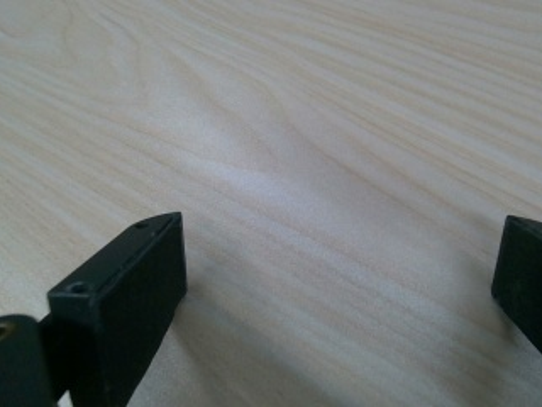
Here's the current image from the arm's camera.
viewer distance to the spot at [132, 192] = 5 in
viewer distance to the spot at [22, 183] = 5 in
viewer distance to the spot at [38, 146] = 5 in
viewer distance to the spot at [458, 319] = 4 in
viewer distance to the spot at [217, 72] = 6 in
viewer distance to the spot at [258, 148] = 5 in
